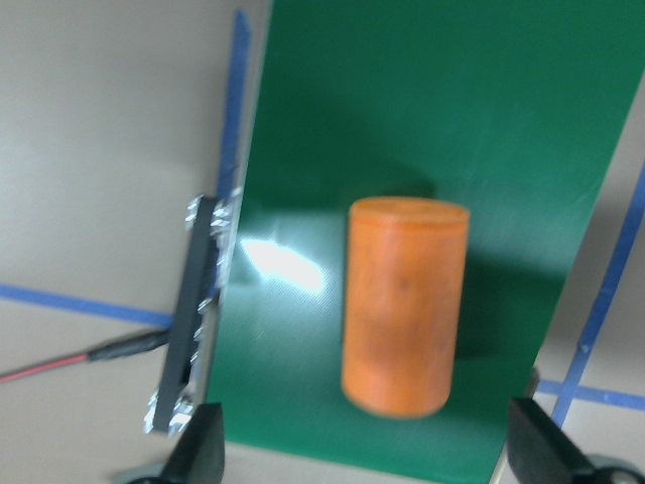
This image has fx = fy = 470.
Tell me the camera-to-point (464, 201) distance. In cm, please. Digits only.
20.5
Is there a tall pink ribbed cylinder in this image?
no
